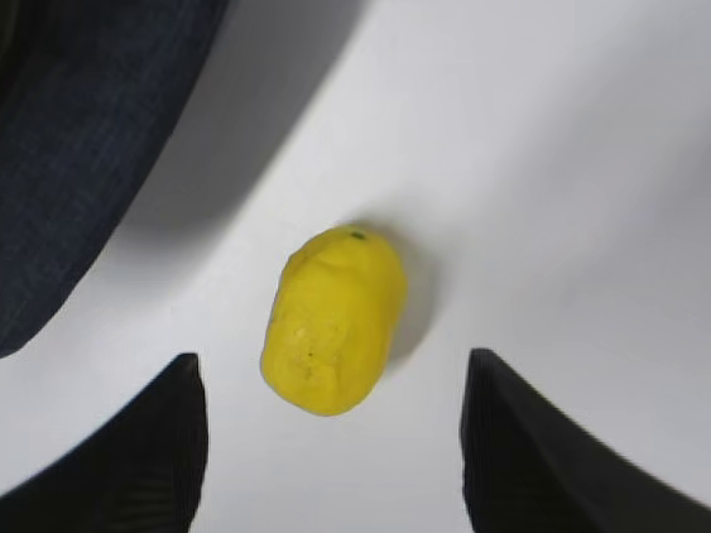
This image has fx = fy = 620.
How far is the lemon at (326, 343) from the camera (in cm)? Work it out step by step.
True size ≈ 5.9 cm
Edges: (306, 410), (362, 226)
Size in the image = √((362 - 306)² + (410 - 226)²) = 192 px
Distance from the camera = focal length × true size / size in the image = 620 × 5.9 / 192 = 19.1 cm
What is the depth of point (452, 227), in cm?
21.5
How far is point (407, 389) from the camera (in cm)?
23.4
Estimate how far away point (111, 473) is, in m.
0.077
